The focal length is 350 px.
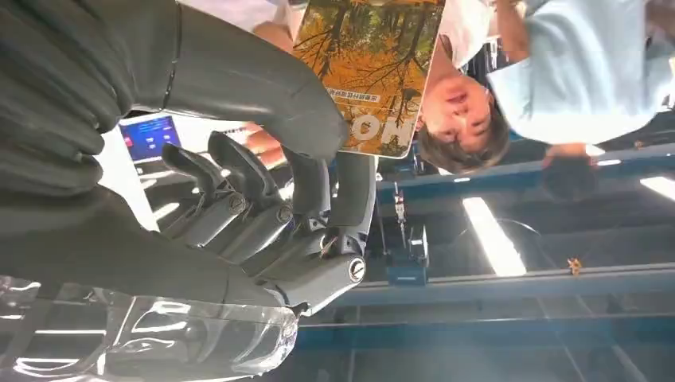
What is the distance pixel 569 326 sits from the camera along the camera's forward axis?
1938 mm

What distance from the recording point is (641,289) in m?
2.10

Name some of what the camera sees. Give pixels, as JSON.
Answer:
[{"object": "card", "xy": [370, 67]}]

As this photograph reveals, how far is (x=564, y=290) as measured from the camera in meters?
2.18

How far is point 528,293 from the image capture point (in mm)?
2233

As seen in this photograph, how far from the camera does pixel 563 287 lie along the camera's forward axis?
218.0 centimetres

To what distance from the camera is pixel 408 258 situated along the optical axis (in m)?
2.23

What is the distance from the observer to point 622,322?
74.30 inches
